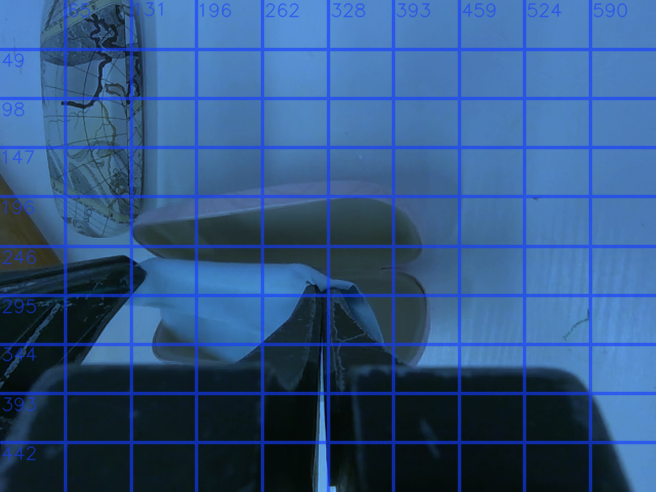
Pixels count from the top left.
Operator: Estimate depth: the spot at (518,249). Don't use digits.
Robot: eighteen centimetres
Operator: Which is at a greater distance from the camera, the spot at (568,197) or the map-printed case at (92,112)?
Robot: the map-printed case at (92,112)
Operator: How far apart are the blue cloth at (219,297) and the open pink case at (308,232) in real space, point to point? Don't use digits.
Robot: five centimetres
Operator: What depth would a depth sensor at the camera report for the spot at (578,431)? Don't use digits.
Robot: three centimetres
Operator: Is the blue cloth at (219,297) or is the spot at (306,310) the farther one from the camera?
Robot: the blue cloth at (219,297)
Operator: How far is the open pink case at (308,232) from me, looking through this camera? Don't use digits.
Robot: nineteen centimetres
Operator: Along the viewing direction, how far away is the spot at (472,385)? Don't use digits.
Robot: three centimetres
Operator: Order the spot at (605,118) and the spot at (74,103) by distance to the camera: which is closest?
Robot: the spot at (605,118)
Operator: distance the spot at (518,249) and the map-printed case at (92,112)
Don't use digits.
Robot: twenty-five centimetres
